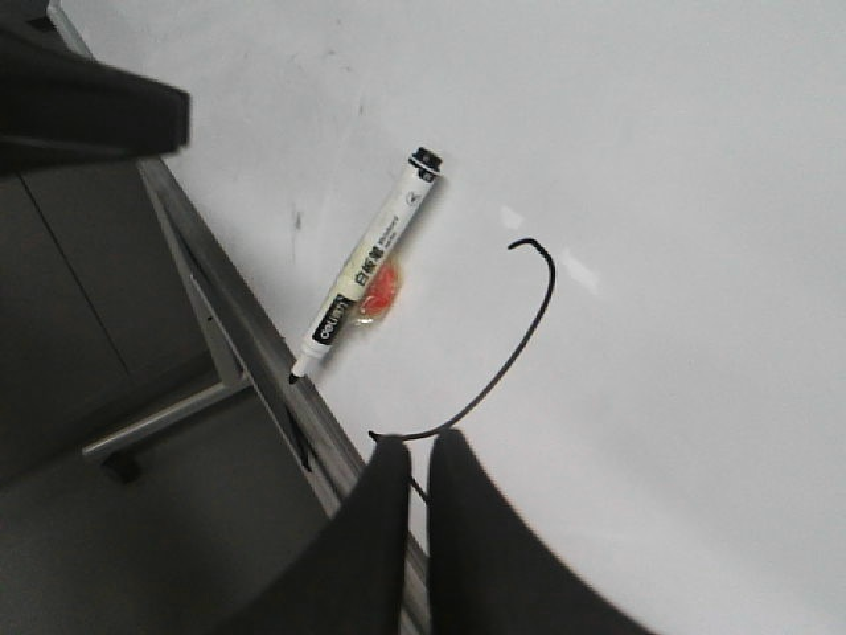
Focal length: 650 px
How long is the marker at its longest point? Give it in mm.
~137 mm.
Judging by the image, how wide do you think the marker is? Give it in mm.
~15 mm.
